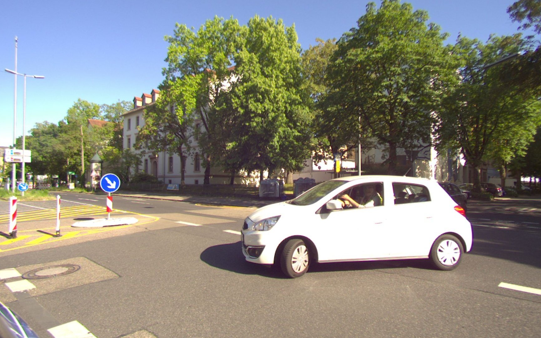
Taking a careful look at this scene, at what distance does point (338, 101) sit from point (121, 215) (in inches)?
448

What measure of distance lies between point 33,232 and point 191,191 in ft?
78.5

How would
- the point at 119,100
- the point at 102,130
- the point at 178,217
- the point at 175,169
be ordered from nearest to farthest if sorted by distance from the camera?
the point at 178,217 → the point at 175,169 → the point at 102,130 → the point at 119,100

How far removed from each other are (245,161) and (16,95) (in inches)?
852

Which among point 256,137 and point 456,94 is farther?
point 256,137

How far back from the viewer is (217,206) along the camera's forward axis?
17908 mm

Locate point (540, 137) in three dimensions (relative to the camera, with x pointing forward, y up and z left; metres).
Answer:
(40.96, 3.95, -35.00)

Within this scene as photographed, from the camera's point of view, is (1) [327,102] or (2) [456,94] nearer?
(2) [456,94]

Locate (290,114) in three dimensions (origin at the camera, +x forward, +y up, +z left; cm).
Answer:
(2884, 490, -178)

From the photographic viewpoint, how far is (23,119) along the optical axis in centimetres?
2236

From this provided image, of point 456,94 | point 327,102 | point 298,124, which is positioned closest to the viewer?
point 456,94

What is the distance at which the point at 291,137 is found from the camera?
29107mm

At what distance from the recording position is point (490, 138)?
98.9ft

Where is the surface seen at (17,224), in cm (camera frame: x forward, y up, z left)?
(934, -165, 771)

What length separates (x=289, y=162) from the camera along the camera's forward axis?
27.6 m

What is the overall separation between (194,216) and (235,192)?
53.1 feet

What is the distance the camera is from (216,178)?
1640 inches

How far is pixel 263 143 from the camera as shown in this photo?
25.2 meters

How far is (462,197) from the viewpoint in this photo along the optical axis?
503cm

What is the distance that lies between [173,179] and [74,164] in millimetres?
19829

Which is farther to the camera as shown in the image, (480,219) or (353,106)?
(353,106)

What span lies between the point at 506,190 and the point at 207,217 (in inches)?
1617

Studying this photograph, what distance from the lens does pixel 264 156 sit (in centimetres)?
2593
